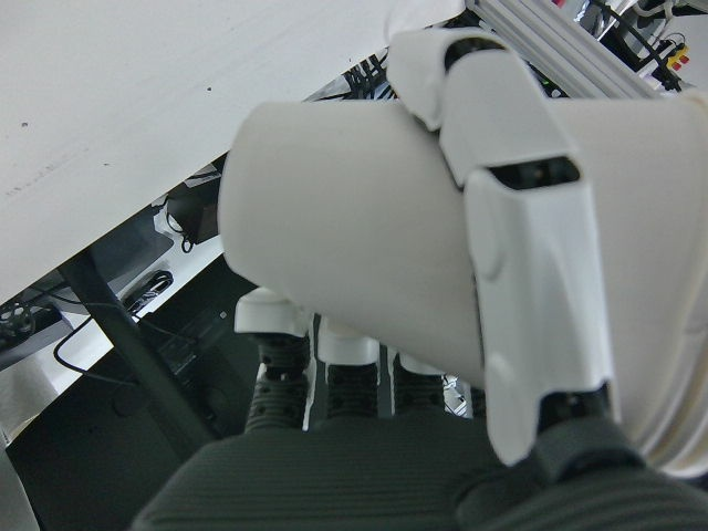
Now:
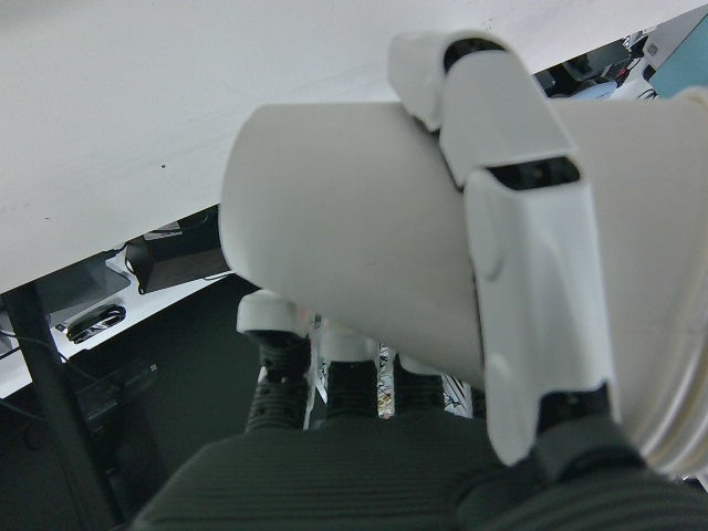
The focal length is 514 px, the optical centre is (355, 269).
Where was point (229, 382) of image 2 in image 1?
hidden
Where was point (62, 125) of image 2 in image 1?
[114, 48]
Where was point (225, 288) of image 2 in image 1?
hidden
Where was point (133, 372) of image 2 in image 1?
[203, 323]
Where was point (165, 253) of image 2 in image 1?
[211, 196]
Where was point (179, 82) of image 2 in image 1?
out of view
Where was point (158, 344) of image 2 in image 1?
[220, 292]
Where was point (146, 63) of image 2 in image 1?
out of view
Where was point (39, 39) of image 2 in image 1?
out of view
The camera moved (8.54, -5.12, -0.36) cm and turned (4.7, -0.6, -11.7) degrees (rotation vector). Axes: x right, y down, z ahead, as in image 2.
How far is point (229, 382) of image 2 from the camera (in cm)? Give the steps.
Same point in image 1: hidden, so can't triangulate
Estimated depth: about 67.5 cm
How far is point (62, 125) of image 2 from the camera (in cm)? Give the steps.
Same point in image 1: (114, 48)
Lens distortion: small
Without the rotation = (114, 48) rotated by (-4.7, 0.6, 11.7) degrees = (172, 56)
Parallax in x = 172 - 62 = 110 px
Pixels from centre = 172 - 355 = -183 px
Depth = (focal length * move right - pixels from centre * move ahead) / parallax = (514 * 8.54 - (-183) * (-0.36)) / 110 = (4389.56 - 65.88) / 110 = 4323.68 / 110 = 39.3 cm
